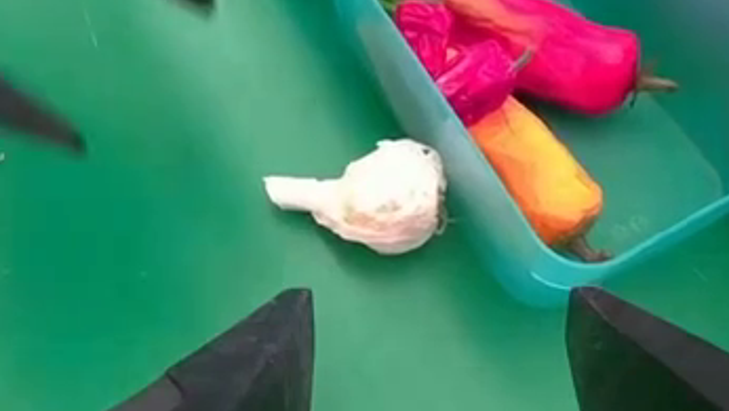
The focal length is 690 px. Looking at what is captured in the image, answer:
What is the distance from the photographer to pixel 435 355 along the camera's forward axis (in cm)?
25.6

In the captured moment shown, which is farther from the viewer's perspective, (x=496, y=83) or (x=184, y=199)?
(x=184, y=199)

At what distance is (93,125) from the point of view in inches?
11.88

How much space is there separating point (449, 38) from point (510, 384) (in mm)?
146

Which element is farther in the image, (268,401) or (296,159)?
(296,159)

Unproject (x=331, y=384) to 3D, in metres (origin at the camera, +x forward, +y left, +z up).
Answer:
(0.251, 0.012, -0.065)

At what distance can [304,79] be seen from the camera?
12.35 inches

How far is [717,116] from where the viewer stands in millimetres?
280

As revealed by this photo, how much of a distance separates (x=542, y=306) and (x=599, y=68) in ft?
0.330

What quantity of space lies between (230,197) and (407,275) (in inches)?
3.16

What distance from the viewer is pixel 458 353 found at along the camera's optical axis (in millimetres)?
257

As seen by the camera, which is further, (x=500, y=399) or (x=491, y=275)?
(x=491, y=275)

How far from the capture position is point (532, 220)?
0.250m

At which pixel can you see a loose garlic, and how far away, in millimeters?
(367, 194), 250 millimeters

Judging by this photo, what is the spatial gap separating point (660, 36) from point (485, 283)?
13.2 cm

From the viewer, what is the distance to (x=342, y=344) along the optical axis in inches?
10.14

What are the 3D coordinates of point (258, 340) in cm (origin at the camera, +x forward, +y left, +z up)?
(8.6, 1.3, -1.7)

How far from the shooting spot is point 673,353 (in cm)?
8.0
